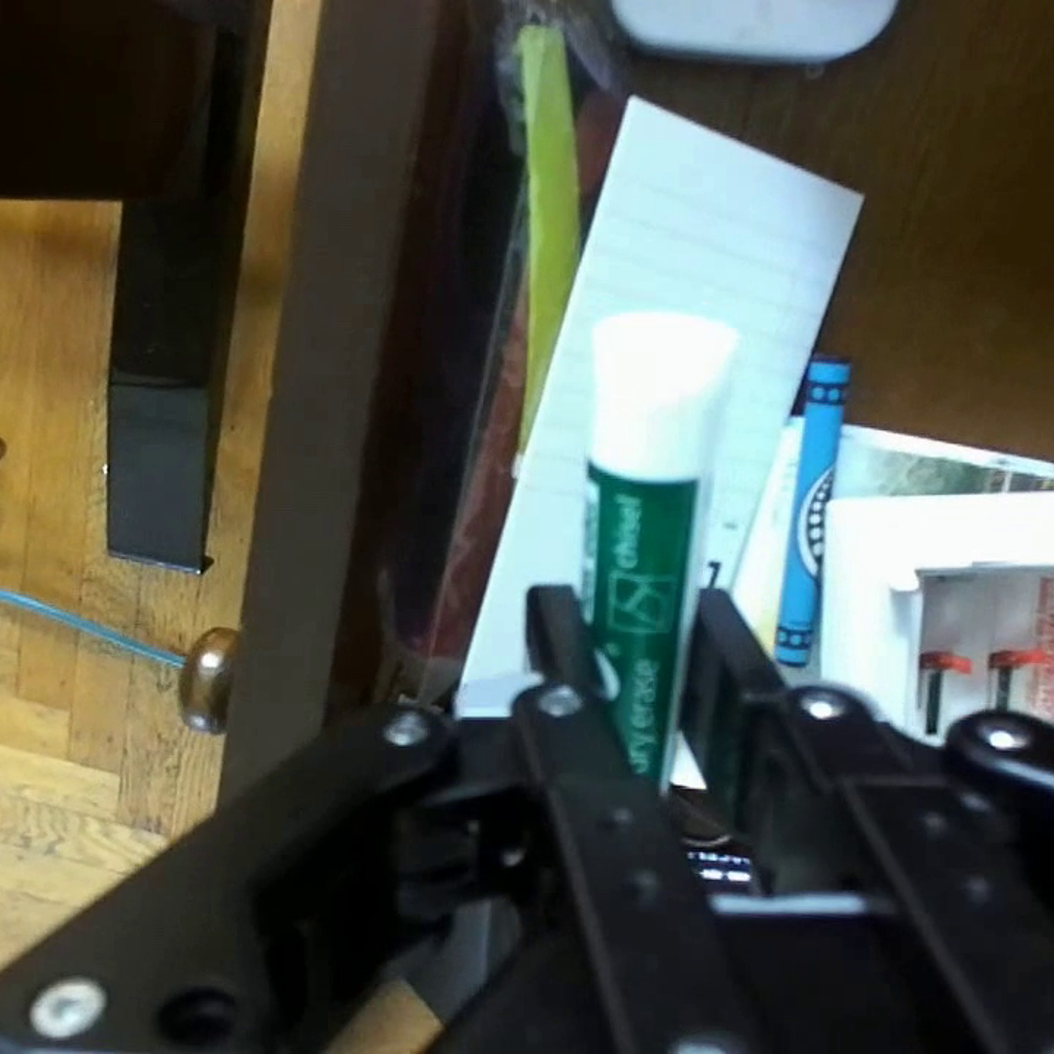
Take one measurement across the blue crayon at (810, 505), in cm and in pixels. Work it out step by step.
True size: about 7.2 cm
Opposite edges: (789, 664), (830, 360)
Size in pixels = sqrt((830 - 789)^2 + (664 - 360)^2) = 307 px
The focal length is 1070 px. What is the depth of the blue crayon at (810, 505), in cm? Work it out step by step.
Depth = focal length * true size / size in pixels = 1070 * 7.2 / 307 = 25.1 cm
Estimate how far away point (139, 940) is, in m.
0.09
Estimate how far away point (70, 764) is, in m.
0.96
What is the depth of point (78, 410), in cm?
86.0
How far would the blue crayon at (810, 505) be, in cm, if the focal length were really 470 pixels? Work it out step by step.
Depth = focal length * true size / size in pixels = 470 * 7.2 / 307 = 11.0 cm
